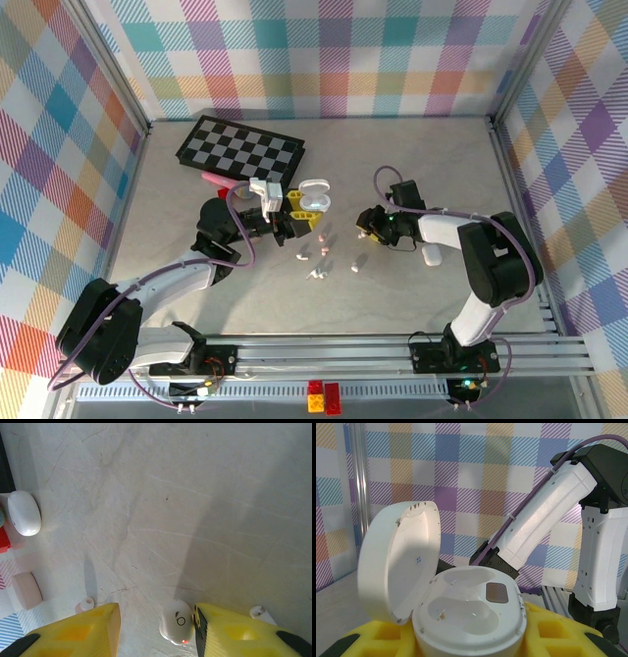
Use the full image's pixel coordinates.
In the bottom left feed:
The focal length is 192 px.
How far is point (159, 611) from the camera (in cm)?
11.7
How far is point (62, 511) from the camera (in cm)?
16.9
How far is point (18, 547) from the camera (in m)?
0.32
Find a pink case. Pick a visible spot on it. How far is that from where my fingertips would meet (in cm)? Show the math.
Where the fingertips would meet: pixel (156, 612), depth ≈ 9.3 cm
Pink case: pixel (27, 590), depth ≈ 28.9 cm
Forward = object depth − fingertip depth = 28.9 − 9.3 = 19.6 cm
Right of the fingertips ≈ -19.4 cm
Down from the fingertips ≈ 4.1 cm
Straight-line distance = √(forward² + right² + down²) = √(19.6² + (-19.4)² + 4.1²) = 27.9 cm
